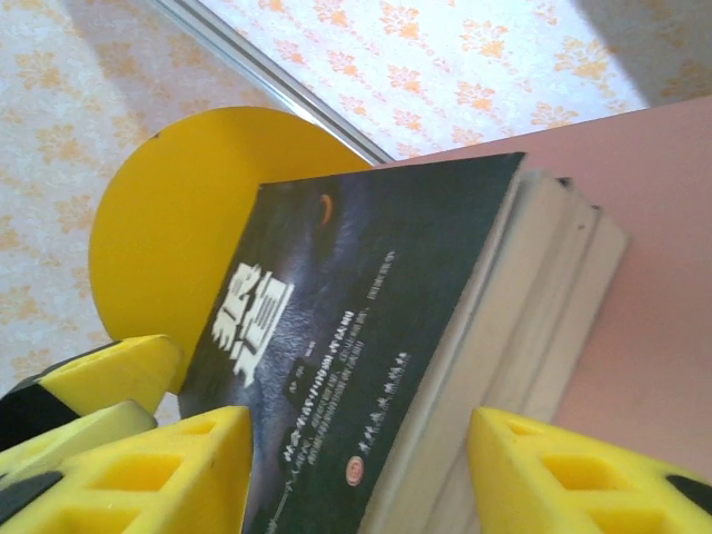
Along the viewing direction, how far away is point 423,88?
From the lens, point 423,88 is about 21.4 in away.

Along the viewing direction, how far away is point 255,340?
From the lens, point 255,340 is about 7.6 in away.

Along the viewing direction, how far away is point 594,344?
From the lens, point 594,344 is about 4.7 in away.

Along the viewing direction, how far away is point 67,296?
From the lens, point 67,296 is about 23.7 in away.

